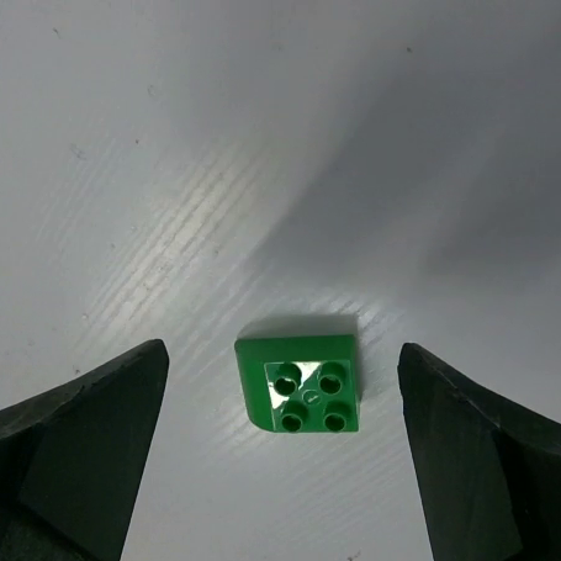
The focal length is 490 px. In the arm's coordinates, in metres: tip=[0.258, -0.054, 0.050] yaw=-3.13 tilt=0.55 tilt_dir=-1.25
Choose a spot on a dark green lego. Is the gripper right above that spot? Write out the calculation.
Dark green lego: at (301, 389)
Where the gripper would land: (305, 305)
Error right in the image ≈ 0.001 m
Error up in the image ≈ -0.029 m
Image right, in the arm's axes = (cos(yaw), sin(yaw)) = (cos(-3.13), sin(-3.13)) = (-1.000, -0.012)
Image up, in the arm's axes = (-sin(yaw), cos(yaw)) = (0.012, -1.000)
Move = error right × image right + error up × image up = 0.001 × (-1.000, -0.012) + (-0.029) × (0.012, -1.000) = (-0.001, 0.029) m
Target = tip + move = (0.258, -0.054) + (-0.001, 0.029) = (0.257, -0.025) m
Length of the move = √((-0.001)² + 0.029²) = 0.029 m
Lined up (within 0.02 m)? 0.029 ≥ 0.02, so no
